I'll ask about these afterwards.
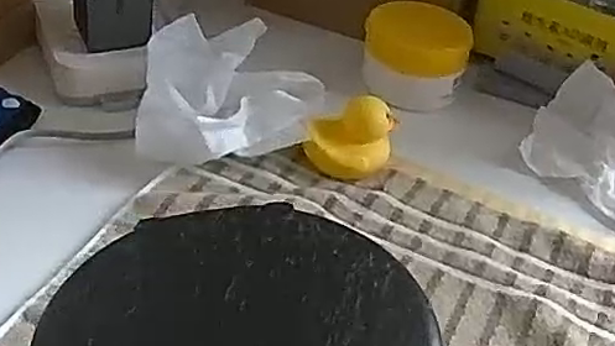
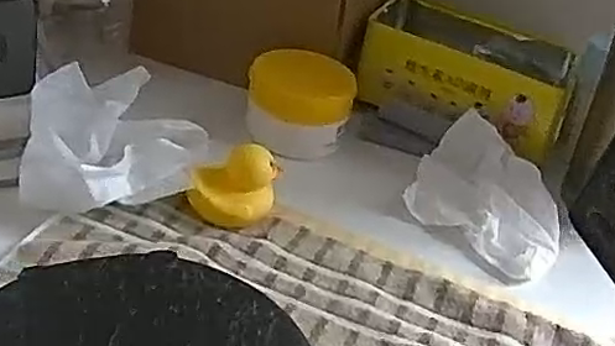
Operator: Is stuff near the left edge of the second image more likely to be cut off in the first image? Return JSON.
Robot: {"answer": "no"}
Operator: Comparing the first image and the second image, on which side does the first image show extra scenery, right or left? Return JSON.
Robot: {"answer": "left"}
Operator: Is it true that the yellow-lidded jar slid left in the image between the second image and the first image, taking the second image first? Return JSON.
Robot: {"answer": "no"}
